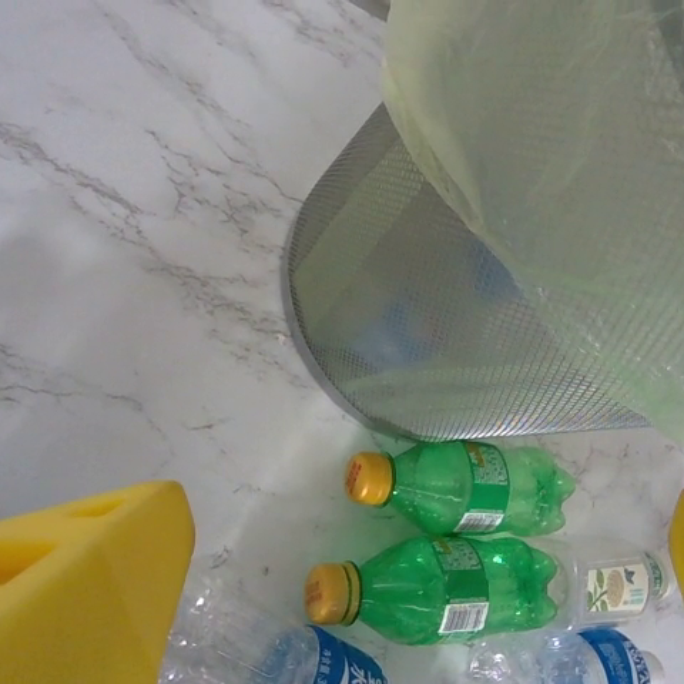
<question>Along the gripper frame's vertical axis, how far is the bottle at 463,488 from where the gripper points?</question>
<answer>Shift 6.6 inches down.</answer>
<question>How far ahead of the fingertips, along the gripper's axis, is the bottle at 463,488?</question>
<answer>7.0 inches forward.</answer>
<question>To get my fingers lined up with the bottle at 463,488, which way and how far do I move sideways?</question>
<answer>0.7 inches right, roughly.</answer>
